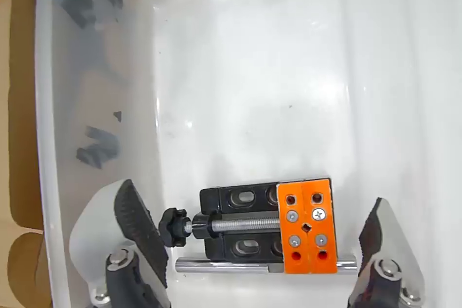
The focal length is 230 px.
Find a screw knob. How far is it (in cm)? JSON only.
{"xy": [172, 226], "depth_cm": 18.4}
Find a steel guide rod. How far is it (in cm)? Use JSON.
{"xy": [225, 264], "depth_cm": 19.3}
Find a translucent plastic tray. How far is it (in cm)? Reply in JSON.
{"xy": [46, 121], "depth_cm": 13.6}
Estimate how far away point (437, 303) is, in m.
0.16
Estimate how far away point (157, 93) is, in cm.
21.8
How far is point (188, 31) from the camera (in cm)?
20.8
